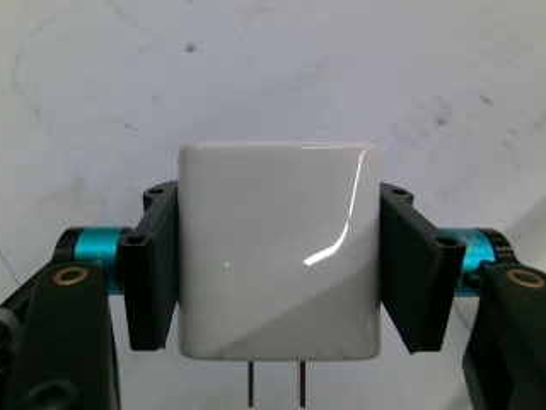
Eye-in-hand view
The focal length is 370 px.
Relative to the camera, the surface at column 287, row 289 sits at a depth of 9 centimetres.
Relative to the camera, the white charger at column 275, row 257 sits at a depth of 9 centimetres.
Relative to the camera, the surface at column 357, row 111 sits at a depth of 22 centimetres.
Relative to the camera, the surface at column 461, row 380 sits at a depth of 19 centimetres.
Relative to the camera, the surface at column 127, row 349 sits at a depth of 17 centimetres.
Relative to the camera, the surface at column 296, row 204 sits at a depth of 9 centimetres.
